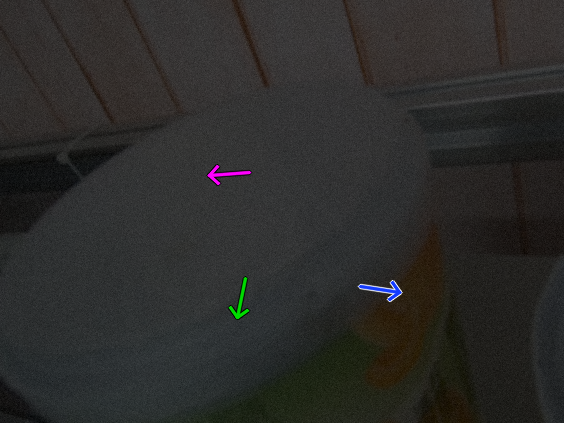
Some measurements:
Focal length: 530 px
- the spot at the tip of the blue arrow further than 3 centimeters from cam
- yes
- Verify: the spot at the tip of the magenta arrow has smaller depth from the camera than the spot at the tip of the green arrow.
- no
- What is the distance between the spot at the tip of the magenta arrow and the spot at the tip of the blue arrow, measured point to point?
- Best guess: 4.0 centimeters.
